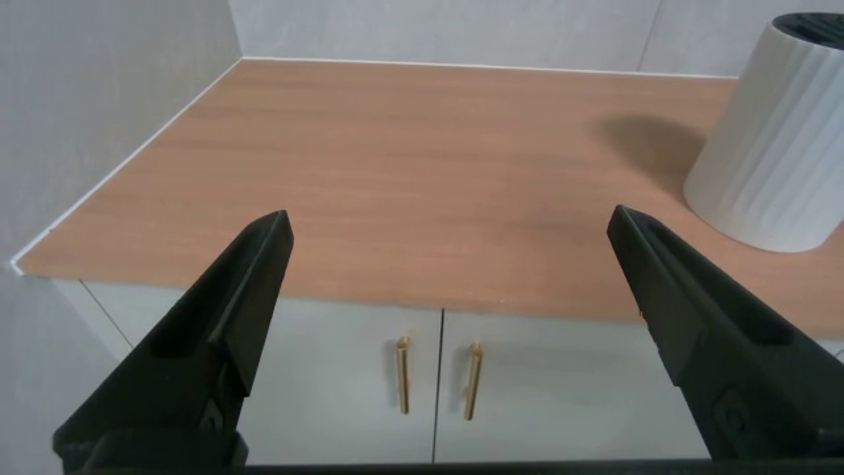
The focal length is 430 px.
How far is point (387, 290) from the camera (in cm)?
39.0
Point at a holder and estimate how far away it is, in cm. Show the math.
Location: (777, 145)
Edges: (764, 29), (764, 248)
Apparent size = 248 - 29 = 219 px
Physical size: about 21.5 cm
Depth = focal length * physical size / apparent size = 430 * 21.5 / 219 = 42.2 cm
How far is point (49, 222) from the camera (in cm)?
46.1
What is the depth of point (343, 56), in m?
0.823
